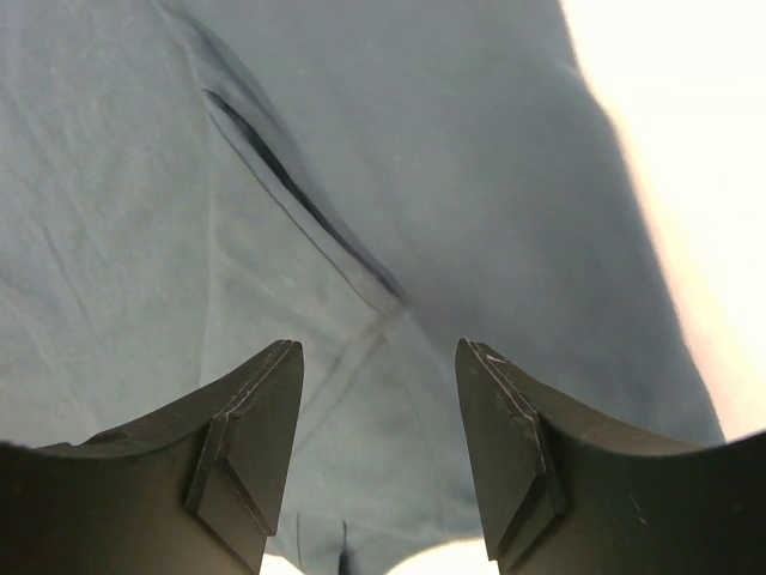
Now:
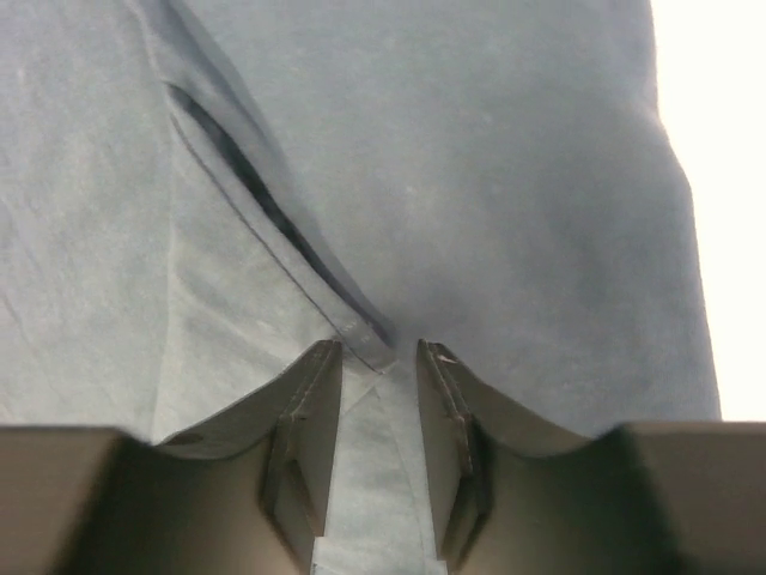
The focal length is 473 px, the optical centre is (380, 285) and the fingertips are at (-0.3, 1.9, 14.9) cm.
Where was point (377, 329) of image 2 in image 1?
[381, 280]
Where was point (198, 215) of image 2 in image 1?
[230, 188]
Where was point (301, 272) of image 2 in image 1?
[314, 231]
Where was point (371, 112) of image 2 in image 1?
[363, 99]
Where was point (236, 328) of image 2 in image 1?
[264, 286]
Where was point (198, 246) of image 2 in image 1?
[231, 219]
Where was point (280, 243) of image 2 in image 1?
[296, 208]
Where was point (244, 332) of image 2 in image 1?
[271, 289]
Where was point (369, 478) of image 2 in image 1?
[385, 425]
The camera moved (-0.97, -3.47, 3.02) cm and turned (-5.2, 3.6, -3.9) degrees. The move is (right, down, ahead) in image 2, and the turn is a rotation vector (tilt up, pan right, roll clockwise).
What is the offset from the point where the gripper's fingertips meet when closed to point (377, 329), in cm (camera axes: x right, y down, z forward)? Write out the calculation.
Same point in image 1: (381, 280)
Lens distortion: small
With the camera's turn undone = (381, 280) rotated by (5.2, -3.6, 3.9) degrees = (353, 236)
Shift in y = 236 − 329 = -93 px
Pixels from centre = 236 − 285 = -49 px
Depth = (focal length × move down − pixels from centre × move ahead) ÷ shift = (473 × (-3.47) − (-49) × 3.02) ÷ (-93) = (-1641.31 − (-147.98)) ÷ (-93) = -1493.33 ÷ (-93) = 16.1 cm
Right of the camera = (x − centre x) × depth ÷ focal length = (377 − 380) × 16.1 ÷ 473 = -0.1 cm
Down from the camera = (y − centre y) × depth ÷ focal length = (329 − 285) × 16.1 ÷ 473 = 1.5 cm
Offset = (right, down, depth) − fingertips = (-0.1, 1.5, 16.1) − (-0.3, 1.9, 14.9) = (0.2, -0.4, 1.2) cm
Would closing now pinch that exact spot? maybe
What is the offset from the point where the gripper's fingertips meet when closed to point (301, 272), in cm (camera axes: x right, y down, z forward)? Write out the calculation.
Same point in image 1: (314, 231)
Lens distortion: small
With the camera's turn undone = (314, 231) rotated by (5.2, -3.6, 3.9) degrees = (288, 181)
Shift in y = 181 − 272 = -91 px
Pixels from centre = 181 − 285 = -104 px
Depth = (focal length × move down − pixels from centre × move ahead) ÷ shift = (473 × (-3.47) − (-104) × 3.02) ÷ (-91) = (-1641.31 − (-314.08)) ÷ (-91) = -1327.23 ÷ (-91) = 14.6 cm
Right of the camera = (x − centre x) × depth ÷ focal length = (301 − 380) × 14.6 ÷ 473 = -2.4 cm
Down from the camera = (y − centre y) × depth ÷ focal length = (272 − 285) × 14.6 ÷ 473 = -0.4 cm
Offset = (right, down, depth) − fingertips = (-2.4, -0.4, 14.6) − (-0.3, 1.9, 14.9) = (-2.1, -2.3, -0.3) cm
Would closing now pinch that exact spot? no
